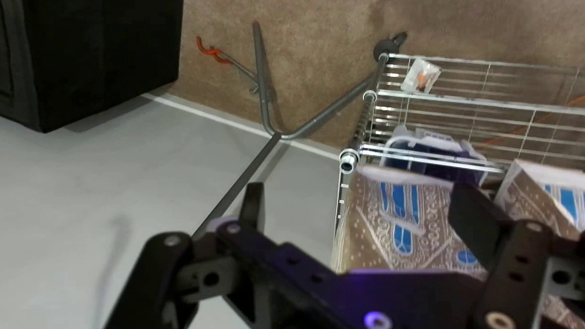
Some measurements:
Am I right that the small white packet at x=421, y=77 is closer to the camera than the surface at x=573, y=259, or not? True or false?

False.

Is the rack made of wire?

Yes, metal wire.

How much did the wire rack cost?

The photo doesn't show what the wire rack cost, so I can't tell.

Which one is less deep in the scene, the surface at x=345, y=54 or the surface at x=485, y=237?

surface at x=485, y=237

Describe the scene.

A metal wire rack on the right holds a small packet, a blue and white item and some patterned boxes or bags. To its left, a grey metal stand with a red-orange tip rests near a brown wall, with a black box-like object further left on a pale grey surface. Black gripper parts fill the bottom of the view.

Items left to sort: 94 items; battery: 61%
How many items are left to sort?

There are 94 items left to sort.

